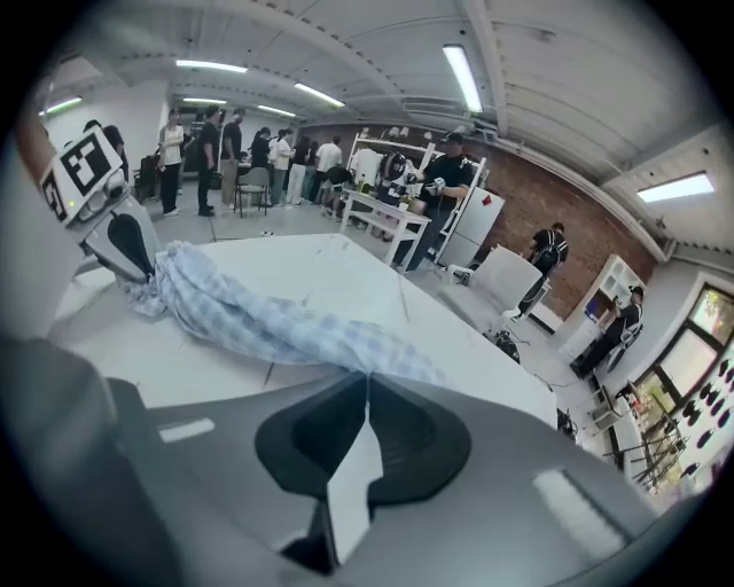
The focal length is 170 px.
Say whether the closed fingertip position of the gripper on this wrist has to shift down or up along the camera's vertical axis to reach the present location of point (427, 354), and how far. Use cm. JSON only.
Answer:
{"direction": "down", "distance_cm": 4.6}

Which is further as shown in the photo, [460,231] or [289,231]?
[460,231]

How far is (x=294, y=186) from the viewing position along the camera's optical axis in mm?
3434

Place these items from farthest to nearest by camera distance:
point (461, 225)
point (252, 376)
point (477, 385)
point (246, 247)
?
point (461, 225)
point (246, 247)
point (477, 385)
point (252, 376)

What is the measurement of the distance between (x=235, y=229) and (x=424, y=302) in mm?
2588

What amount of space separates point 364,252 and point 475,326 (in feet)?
3.096

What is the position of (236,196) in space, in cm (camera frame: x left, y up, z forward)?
(233.3, 158.3, 234.0)

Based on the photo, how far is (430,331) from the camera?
0.285m

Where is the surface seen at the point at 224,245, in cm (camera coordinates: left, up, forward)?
(30.9, 8.8, 29.3)

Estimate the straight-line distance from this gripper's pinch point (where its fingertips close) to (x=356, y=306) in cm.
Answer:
17.7

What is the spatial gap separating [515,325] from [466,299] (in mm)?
1848

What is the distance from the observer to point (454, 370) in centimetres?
22.8

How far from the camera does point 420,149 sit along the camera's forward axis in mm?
2629

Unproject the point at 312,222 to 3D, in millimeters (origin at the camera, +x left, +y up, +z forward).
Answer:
(1054, 1161, 2895)

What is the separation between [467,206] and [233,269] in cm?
319.1

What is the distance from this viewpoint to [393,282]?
1.258 feet

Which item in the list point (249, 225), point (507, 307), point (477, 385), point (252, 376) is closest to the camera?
point (252, 376)

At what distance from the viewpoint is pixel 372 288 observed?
33.8 cm

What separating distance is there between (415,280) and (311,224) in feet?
6.553

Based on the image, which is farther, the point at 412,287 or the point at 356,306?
the point at 412,287

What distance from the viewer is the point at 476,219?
97.53 inches

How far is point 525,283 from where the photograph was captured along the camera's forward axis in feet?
3.382

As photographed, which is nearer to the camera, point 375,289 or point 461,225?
point 375,289

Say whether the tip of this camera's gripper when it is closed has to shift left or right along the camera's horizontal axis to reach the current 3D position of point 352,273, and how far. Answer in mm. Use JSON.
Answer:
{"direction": "left", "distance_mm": 33}

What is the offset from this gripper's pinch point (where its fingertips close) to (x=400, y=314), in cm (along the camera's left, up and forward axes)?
(-5.8, 0.6, 19.2)

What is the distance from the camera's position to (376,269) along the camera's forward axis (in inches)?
16.03

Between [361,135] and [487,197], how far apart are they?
10.259 ft
